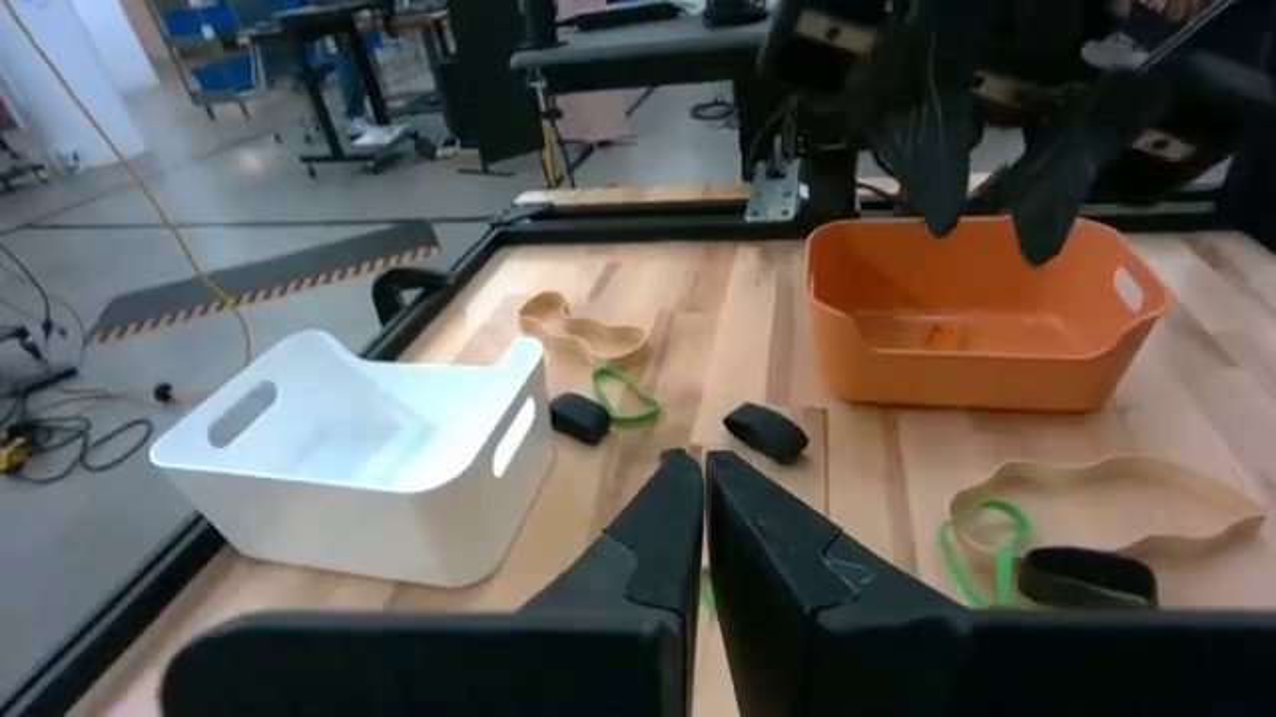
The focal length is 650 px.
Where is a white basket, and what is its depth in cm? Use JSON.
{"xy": [361, 467], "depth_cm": 43.4}
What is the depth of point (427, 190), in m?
3.701
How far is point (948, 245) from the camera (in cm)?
48.1
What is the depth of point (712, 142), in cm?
351.2
